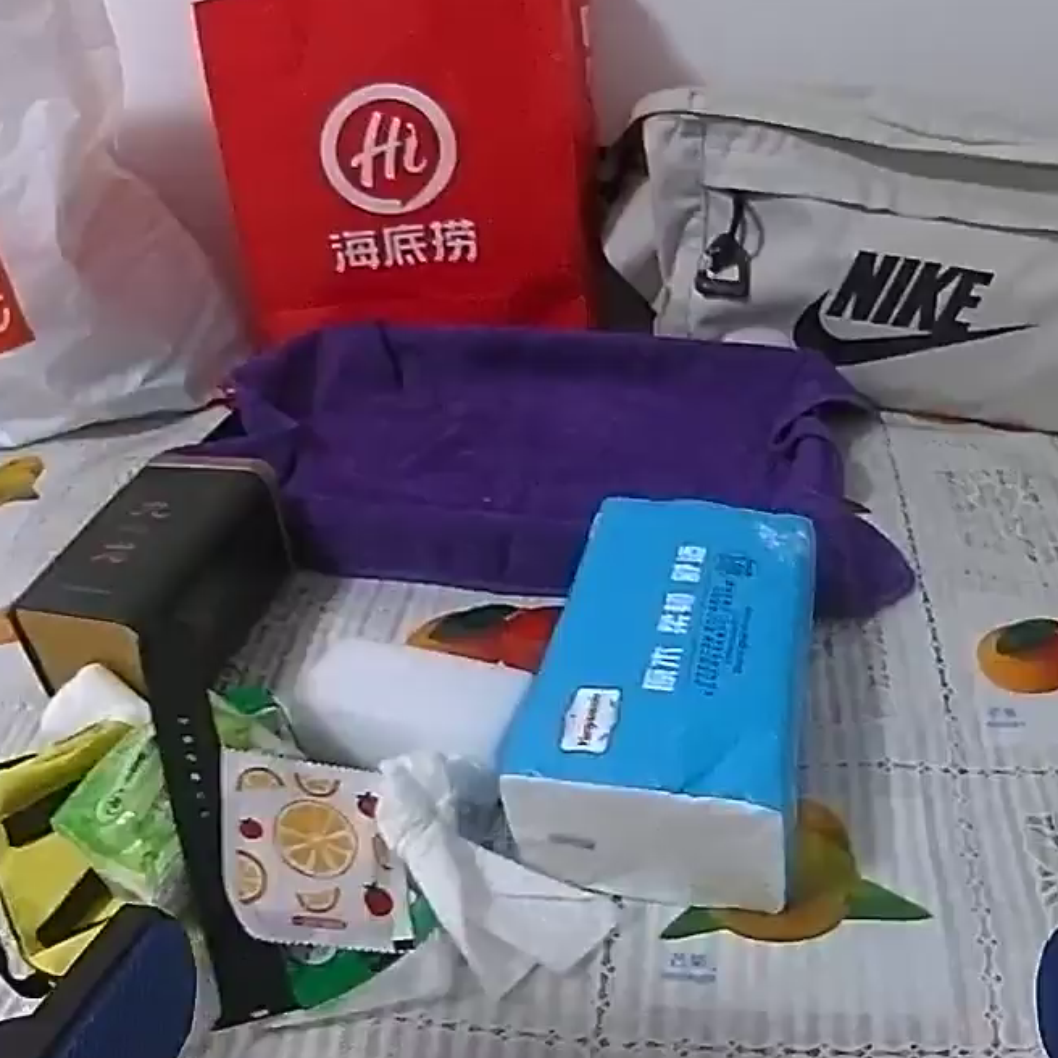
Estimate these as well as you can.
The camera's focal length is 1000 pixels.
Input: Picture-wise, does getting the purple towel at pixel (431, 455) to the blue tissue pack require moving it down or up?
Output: down
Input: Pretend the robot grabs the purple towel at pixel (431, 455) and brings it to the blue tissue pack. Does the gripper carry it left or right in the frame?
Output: right
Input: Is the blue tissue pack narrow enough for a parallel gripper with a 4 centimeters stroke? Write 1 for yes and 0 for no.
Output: 0
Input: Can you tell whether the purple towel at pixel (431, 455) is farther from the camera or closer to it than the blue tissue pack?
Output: farther
